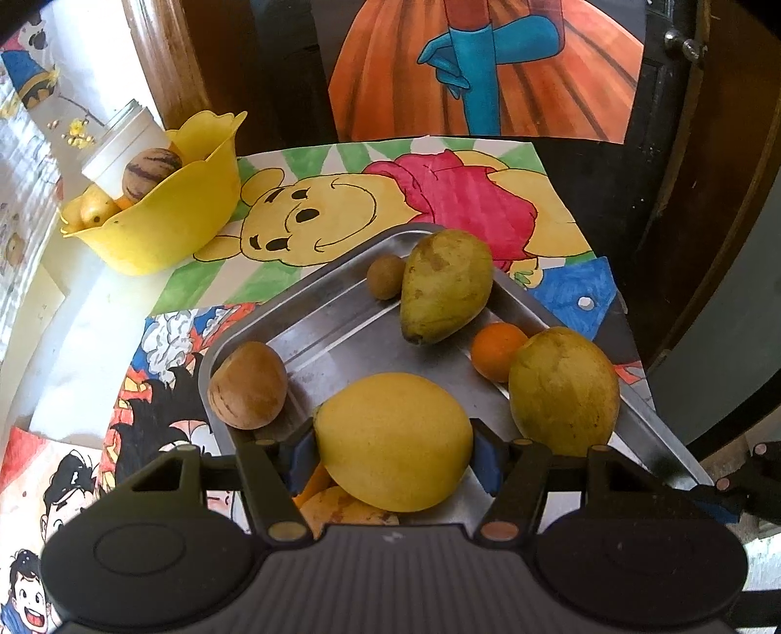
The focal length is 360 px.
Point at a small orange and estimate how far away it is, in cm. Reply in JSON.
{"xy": [494, 346], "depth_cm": 18.2}
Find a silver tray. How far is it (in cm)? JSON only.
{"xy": [332, 335], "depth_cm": 23.2}
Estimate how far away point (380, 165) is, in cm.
35.6
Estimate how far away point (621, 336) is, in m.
0.193
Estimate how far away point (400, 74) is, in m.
0.487
